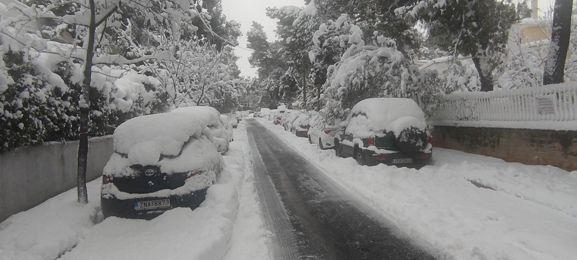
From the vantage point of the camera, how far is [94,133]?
28.5 ft

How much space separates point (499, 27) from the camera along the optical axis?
392 inches

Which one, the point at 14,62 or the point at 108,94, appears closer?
the point at 14,62

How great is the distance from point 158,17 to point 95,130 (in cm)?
412

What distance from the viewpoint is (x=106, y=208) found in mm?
5238

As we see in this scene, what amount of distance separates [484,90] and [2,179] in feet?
42.0

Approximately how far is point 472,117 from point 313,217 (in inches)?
266

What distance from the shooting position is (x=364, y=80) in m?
12.3

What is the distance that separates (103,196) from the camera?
525cm

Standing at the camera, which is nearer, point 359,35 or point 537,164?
point 537,164

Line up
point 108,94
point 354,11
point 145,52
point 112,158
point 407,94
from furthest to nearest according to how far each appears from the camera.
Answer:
point 145,52
point 354,11
point 407,94
point 108,94
point 112,158

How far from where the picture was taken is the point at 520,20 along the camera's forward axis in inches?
404

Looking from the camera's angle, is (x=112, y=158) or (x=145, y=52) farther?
(x=145, y=52)

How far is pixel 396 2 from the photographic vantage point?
11016mm

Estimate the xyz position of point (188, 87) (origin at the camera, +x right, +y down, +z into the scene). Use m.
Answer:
(-5.46, -2.32, 18.28)

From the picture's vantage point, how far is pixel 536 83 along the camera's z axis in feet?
41.4

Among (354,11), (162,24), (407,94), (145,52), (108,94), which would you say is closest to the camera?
(162,24)

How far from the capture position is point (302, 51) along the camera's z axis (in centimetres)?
1867

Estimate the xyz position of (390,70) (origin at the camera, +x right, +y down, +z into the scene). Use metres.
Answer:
(3.66, -2.14, 11.98)

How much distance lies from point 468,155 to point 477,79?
48.2ft

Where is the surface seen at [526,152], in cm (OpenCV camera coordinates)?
(569, 53, 797)

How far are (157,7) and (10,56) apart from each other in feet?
8.18

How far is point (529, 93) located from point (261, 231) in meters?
7.26
